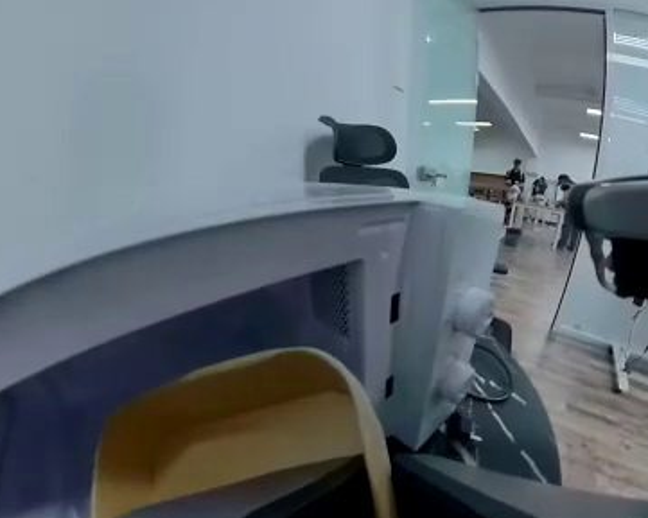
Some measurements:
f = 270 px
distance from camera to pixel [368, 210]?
That's 15 cm.
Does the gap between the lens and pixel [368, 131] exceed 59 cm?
Yes
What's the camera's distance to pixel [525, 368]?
Depth: 120 cm.
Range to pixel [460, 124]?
Pixel [460, 124] sits about 166 cm away.
